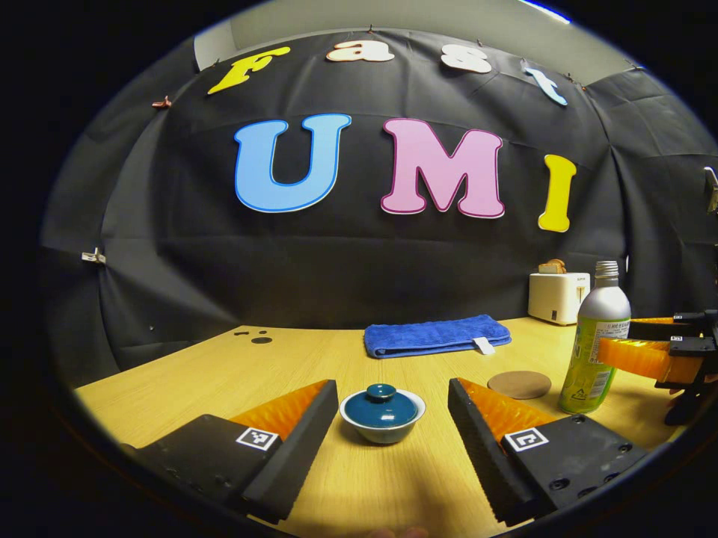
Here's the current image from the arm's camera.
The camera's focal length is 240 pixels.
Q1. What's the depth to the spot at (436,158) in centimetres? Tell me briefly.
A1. Around 59.9 cm.

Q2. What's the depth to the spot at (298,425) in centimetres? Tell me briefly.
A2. Around 8.8 cm.

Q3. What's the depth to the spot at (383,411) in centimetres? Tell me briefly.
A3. Around 17.0 cm.

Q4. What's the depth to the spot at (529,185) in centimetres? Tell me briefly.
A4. Around 59.2 cm.

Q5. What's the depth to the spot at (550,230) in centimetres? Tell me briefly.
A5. Around 60.1 cm.

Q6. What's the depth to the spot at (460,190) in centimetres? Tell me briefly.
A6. Around 61.0 cm.

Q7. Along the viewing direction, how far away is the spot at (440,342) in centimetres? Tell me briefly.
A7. Around 43.3 cm.

